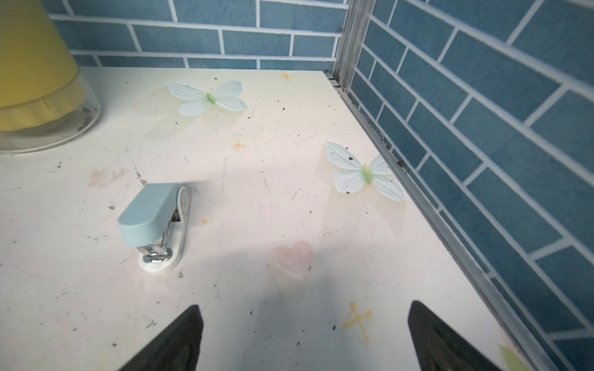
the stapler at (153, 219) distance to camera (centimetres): 13.3
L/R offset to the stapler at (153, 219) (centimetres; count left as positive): 9.5
